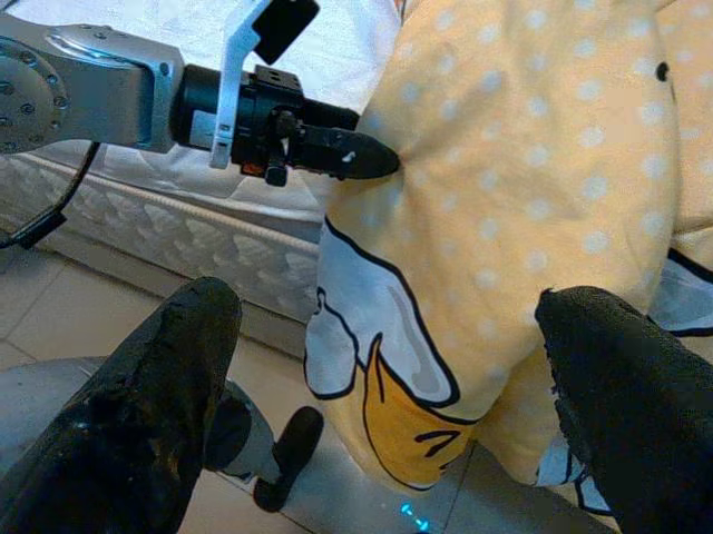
Prompt: How far does the camera sit from the point at (616,220)?
A. 0.367 m
B. 0.115 m
C. 0.653 m
D. 0.206 m
Response: D. 0.206 m

Prompt: Kindly provide the distance between the point at (709,265) and the point at (595,320).
A. 0.103 m
B. 0.208 m
C. 0.296 m
D. 0.146 m
Response: B. 0.208 m

Prompt: Camera-to-point at (595,320) range?
A. 0.052 m
B. 0.082 m
Response: B. 0.082 m

Prompt: Please report the distance between the lens and the point at (177,276).
A. 0.201 m
B. 1.526 m
C. 0.395 m
D. 0.776 m
Response: D. 0.776 m

Prompt: Which is closest to the camera between the point at (312,332) and the point at (114,128)?
A. the point at (312,332)
B. the point at (114,128)
Response: B. the point at (114,128)

Prompt: What's the as-the-crow-flies distance from the point at (312,332) to the point at (616,220)?
A. 0.828 m
B. 0.275 m
C. 1.437 m
D. 0.477 m
Response: B. 0.275 m

Prompt: How much more depth does the point at (709,265) have than the point at (90,62)?
A. 0.032 m
B. 0.006 m
C. 0.018 m
D. 0.010 m
Response: A. 0.032 m

